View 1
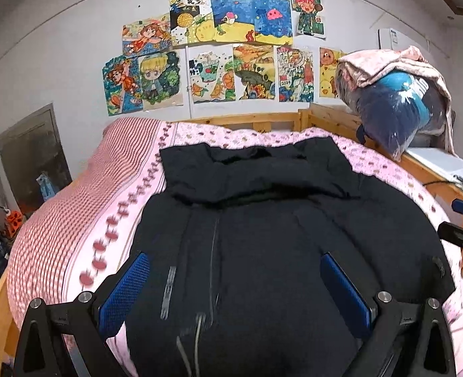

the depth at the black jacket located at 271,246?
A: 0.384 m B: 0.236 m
B
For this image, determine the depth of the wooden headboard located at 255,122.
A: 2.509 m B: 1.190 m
B
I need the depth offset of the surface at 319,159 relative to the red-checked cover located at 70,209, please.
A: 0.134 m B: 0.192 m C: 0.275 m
C
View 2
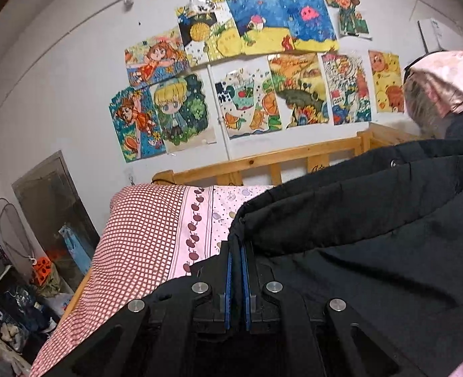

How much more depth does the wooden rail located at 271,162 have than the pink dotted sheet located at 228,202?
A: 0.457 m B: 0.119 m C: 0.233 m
A
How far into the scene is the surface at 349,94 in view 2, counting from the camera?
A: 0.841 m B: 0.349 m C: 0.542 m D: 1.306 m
A
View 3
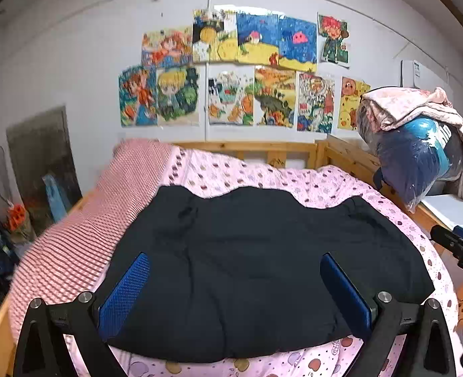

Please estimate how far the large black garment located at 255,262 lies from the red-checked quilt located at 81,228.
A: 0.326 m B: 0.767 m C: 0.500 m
A
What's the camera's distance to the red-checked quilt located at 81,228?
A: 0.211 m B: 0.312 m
B
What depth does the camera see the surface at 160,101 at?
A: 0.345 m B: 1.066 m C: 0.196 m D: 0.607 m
B
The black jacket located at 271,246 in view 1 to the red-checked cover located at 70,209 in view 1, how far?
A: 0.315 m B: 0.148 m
A
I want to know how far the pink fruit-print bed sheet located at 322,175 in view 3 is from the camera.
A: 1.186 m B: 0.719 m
B
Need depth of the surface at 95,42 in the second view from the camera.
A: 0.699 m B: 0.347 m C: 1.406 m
A
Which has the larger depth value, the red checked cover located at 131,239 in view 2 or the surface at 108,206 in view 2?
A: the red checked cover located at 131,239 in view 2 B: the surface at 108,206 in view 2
B
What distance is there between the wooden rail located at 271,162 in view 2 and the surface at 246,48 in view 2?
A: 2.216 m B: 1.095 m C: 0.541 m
C
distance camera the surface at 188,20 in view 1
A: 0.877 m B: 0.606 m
A
